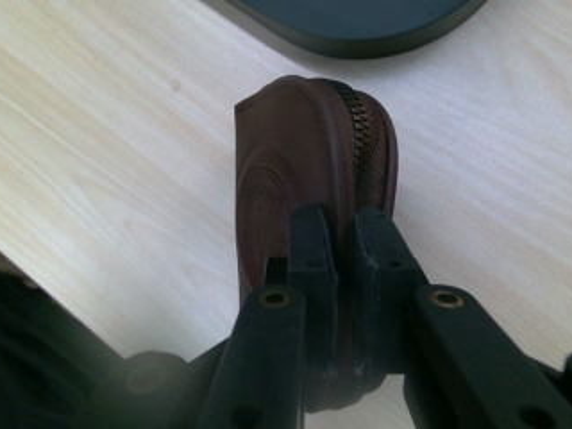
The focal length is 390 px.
Q: please estimate depth for the brown zippered pouch at x=308, y=170
Measure in cm.
A: The brown zippered pouch at x=308, y=170 appears at a camera distance of 11.1 centimeters.
Q: Depth-wise, which is further back, the point at x=301, y=263 or the point at x=492, y=74?
A: In this photo, of the point at x=301, y=263 and the point at x=492, y=74, the more distant one is the point at x=492, y=74.
Q: Calculate the distance from the point at x=301, y=263 to the brown zippered pouch at x=308, y=170. Measure in cm.
A: From the point at x=301, y=263 to the brown zippered pouch at x=308, y=170 it is 4.1 centimeters.
